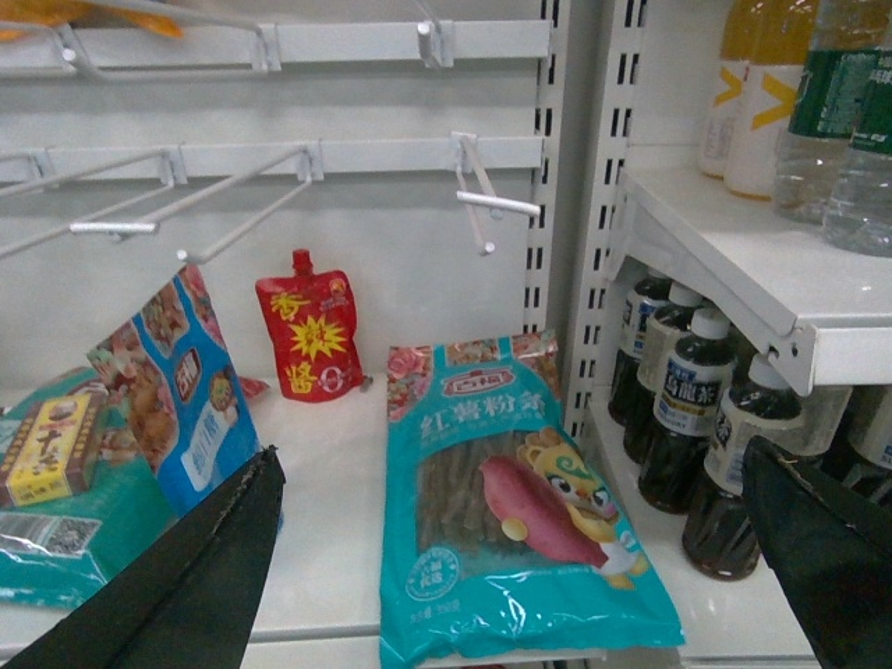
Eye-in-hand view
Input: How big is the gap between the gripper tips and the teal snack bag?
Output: Distance is 0.348 m.
